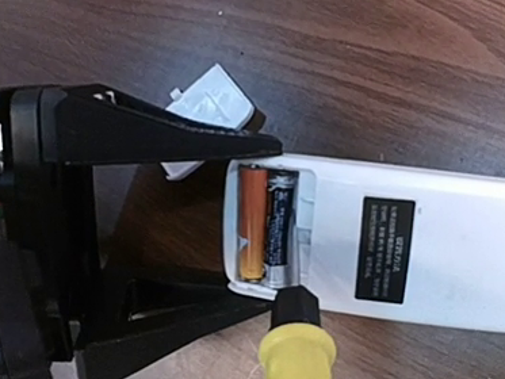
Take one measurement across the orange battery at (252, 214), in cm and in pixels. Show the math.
Physical span ≈ 4.1 cm
Endpoints: (251, 279), (254, 167)
Span in the image = sqrt((254 - 251)^2 + (279 - 167)^2) = 112 px
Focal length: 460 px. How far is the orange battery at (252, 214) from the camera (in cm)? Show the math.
Distance = focal length * physical span / span in the image = 460 * 4.1 / 112 = 16.8 cm
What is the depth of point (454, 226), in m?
0.141
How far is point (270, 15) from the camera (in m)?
0.207
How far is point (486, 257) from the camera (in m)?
0.139
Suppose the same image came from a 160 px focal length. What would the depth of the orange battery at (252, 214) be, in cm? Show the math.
Distance = focal length * physical span / span in the image = 160 * 4.1 / 112 = 5.9 cm
